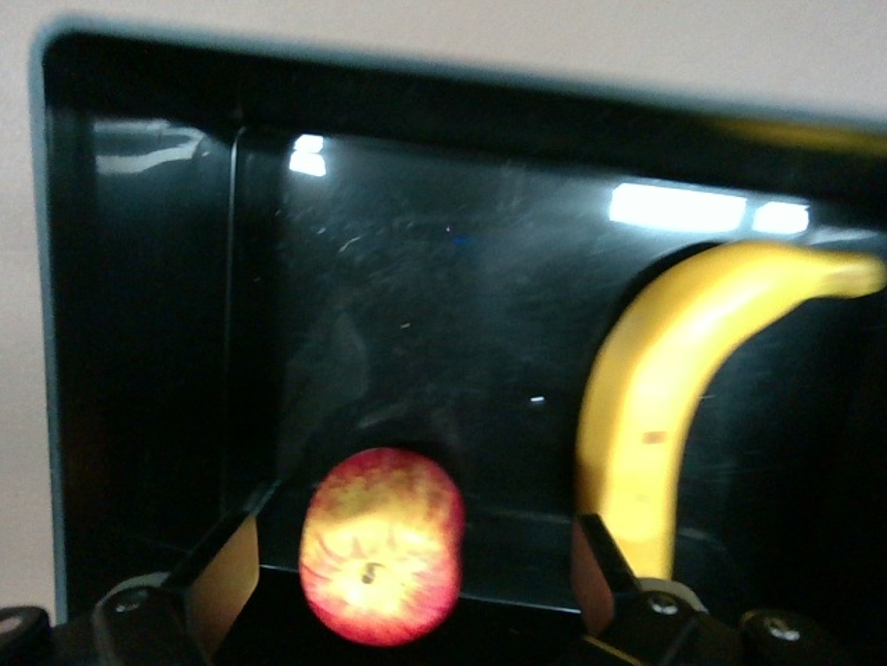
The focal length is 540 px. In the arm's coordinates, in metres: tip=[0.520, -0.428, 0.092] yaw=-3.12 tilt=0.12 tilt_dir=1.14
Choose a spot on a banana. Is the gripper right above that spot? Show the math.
Banana: at (672, 339)
Spot straight below the gripper: (436, 430)
Gap right in the image ≈ 0.093 m
Gap up in the image ≈ 0.051 m
Image right, in the arm's axes = (cos(yaw), sin(yaw)) = (cos(-3.12), sin(-3.12)) = (-1.000, -0.022)
Image up, in the arm's axes = (-sin(yaw), cos(yaw)) = (0.022, -1.000)
Move = gap right · image right + gap up · image up = 0.093 · (-1.000, -0.022) + 0.051 · (0.022, -1.000) = (-0.092, -0.053) m
Goal = tip + move = (0.520, -0.428) + (-0.092, -0.053) = (0.428, -0.481) m
Distance to move = √((-0.092)² + (-0.053)²) = 0.106 m
Lined up (within 0.02 m)? 0.106 ≥ 0.02, so no
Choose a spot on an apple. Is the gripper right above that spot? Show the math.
Apple: at (380, 554)
Spot straight below the gripper: (436, 430)
Gap right in the image ≈ -0.017 m
Gap up in the image ≈ -0.025 m
Image right, in the arm's axes = (cos(yaw), sin(yaw)) = (cos(-3.12), sin(-3.12)) = (-1.000, -0.022)
Image up, in the arm's axes = (-sin(yaw), cos(yaw)) = (0.022, -1.000)
Move = gap right · image right + gap up · image up = -0.017 · (-1.000, -0.022) + (-0.025) · (0.022, -1.000) = (0.016, 0.025) m
Goal = tip + move = (0.520, -0.428) + (0.016, 0.025) = (0.536, -0.403) m
Distance to move = √(0.016² + 0.025²) = 0.030 m
Lined up (within 0.02 m)? 0.030 ≥ 0.02, so no
